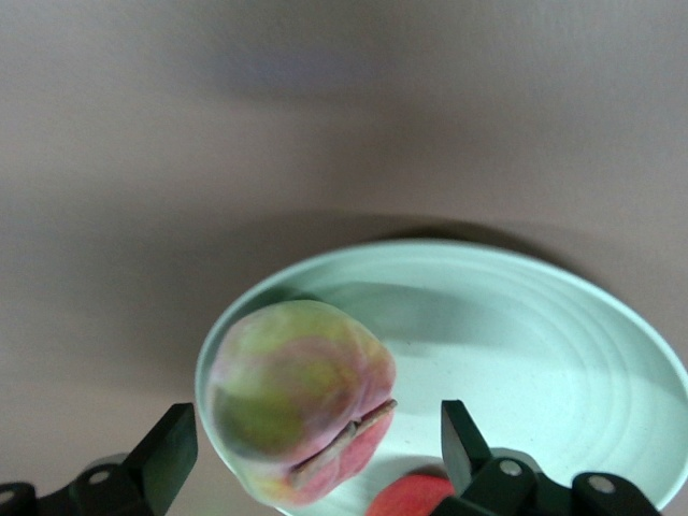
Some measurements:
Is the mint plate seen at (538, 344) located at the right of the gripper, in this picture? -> yes
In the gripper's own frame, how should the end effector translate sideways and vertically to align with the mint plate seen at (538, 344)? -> 9.2 cm to the right, 2.3 cm up
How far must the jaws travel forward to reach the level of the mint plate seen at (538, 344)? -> 1.2 cm
